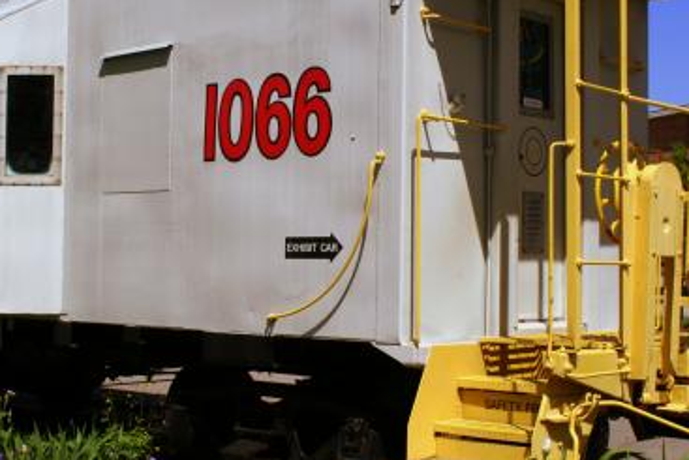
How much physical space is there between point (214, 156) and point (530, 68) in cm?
208

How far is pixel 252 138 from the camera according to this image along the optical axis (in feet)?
24.8

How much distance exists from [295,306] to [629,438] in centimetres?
525

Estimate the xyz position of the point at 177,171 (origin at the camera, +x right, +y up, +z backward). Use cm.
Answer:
(-111, 39, -798)

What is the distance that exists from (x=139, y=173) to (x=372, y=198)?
2.07 metres

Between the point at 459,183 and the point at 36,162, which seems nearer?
the point at 459,183

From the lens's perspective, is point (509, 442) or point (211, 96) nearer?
point (509, 442)

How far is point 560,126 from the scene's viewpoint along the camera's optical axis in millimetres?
7803

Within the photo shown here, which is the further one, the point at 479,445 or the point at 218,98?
the point at 218,98

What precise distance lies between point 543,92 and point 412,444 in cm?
254

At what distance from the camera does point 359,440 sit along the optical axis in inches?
277

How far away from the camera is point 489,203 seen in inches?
288

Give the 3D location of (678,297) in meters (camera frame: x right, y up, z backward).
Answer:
(1.82, -0.37, -6.70)

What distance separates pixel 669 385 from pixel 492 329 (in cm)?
106

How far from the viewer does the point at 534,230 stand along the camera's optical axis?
300 inches

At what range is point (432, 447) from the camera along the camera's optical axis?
6.64m

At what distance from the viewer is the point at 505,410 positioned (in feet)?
21.6

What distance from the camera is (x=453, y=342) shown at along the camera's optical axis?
694 cm

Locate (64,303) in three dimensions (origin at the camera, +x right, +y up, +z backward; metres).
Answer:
(-2.03, -0.53, -8.75)

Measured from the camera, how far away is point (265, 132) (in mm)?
7486

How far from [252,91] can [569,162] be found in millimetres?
2374
